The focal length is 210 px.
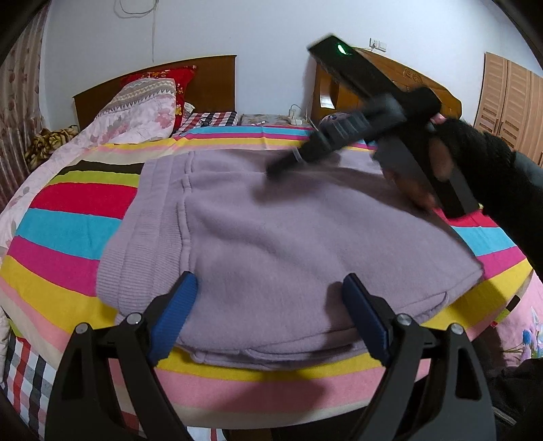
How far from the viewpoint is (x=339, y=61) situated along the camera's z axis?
125 mm

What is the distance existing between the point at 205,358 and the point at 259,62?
67.74 inches

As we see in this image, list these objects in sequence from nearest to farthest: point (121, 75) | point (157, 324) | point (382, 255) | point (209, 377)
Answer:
point (157, 324) → point (209, 377) → point (382, 255) → point (121, 75)

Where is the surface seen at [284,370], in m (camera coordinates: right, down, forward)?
(0.009, 0.097, 0.114)

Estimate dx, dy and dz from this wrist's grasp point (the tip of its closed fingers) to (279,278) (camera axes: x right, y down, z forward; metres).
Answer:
(0.006, -0.002, -0.006)

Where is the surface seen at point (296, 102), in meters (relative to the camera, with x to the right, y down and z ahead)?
(0.207, -0.980, 1.488)

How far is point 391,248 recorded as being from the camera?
14.5 cm

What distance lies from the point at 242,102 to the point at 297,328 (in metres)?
1.685

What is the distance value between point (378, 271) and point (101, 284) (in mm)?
191

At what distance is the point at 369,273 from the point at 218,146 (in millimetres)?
373

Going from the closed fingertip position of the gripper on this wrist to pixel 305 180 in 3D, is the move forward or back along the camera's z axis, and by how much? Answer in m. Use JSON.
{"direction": "forward", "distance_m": 0.049}

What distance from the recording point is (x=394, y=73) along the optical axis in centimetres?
122.4

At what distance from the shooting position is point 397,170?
6.32 inches

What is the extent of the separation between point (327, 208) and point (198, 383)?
0.162 m

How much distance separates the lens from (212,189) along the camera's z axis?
177 millimetres

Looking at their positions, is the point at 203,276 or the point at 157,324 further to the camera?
the point at 203,276

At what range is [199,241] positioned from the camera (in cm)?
14.4

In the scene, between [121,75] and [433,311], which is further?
[121,75]

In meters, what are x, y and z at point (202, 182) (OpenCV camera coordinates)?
(-0.062, -0.038, 0.183)

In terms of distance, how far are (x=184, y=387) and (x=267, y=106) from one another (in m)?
1.735

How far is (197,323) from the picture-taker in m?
0.107

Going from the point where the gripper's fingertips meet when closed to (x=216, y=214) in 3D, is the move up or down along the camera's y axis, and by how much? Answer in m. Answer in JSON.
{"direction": "up", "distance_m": 0.042}

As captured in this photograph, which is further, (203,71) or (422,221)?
(203,71)

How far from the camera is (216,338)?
0.104m

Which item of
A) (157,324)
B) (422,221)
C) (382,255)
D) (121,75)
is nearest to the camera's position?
(157,324)

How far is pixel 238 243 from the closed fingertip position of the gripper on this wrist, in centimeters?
3.3

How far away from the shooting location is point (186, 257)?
0.135m
